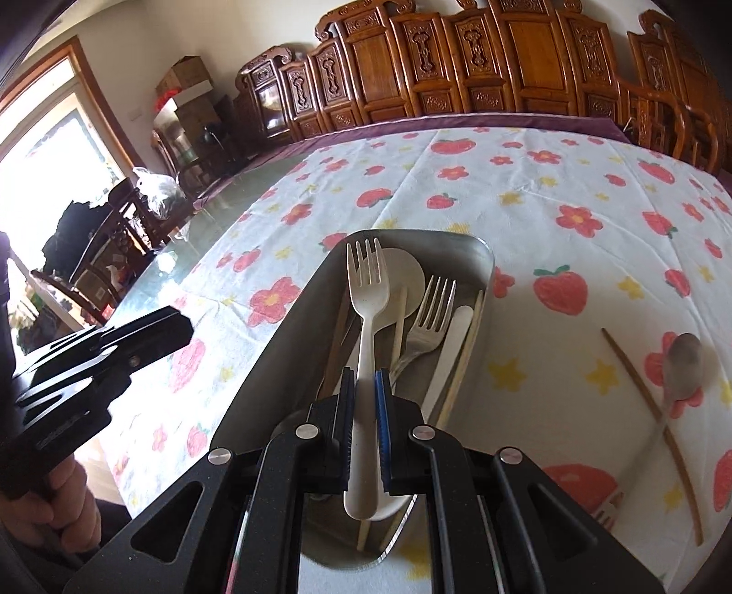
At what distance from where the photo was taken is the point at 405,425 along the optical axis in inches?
3.39

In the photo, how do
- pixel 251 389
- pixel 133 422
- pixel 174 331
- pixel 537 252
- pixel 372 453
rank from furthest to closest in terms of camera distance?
pixel 133 422, pixel 537 252, pixel 251 389, pixel 174 331, pixel 372 453

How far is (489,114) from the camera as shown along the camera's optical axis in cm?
78.8

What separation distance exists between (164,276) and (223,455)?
595mm

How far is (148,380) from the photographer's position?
290mm

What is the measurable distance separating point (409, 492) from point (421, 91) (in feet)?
4.280

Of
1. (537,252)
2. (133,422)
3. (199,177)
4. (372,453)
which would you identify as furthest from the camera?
(199,177)

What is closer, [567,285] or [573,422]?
[573,422]

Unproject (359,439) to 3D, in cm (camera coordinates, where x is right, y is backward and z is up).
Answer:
(-0.2, -10.3, -5.1)

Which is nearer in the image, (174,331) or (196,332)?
(174,331)

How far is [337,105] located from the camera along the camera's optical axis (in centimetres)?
112.6

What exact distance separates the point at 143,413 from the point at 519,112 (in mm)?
1356

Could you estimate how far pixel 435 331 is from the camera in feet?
0.643

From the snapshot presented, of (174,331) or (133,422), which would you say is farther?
(133,422)

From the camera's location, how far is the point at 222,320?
1.004 ft

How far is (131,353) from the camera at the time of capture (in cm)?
9.7

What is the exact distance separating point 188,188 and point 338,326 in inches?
65.68

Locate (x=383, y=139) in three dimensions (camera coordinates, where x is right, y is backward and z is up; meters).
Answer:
(0.042, -0.538, 0.372)

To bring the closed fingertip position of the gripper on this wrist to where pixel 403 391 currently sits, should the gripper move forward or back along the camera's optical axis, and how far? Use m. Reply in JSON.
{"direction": "forward", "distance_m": 0.051}

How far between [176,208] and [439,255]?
1.813 metres

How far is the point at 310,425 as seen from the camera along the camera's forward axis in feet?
0.267

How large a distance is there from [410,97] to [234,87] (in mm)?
1231

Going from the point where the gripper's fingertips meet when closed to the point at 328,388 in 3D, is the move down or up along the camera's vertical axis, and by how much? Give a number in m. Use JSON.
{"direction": "down", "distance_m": 0.023}

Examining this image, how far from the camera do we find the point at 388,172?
0.405 metres

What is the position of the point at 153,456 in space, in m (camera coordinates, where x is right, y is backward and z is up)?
(-0.227, -0.208, -0.160)

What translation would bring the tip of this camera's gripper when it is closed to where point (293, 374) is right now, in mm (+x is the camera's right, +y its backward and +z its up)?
(-52, -65, -11)

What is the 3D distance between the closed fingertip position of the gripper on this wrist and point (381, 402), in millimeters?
33
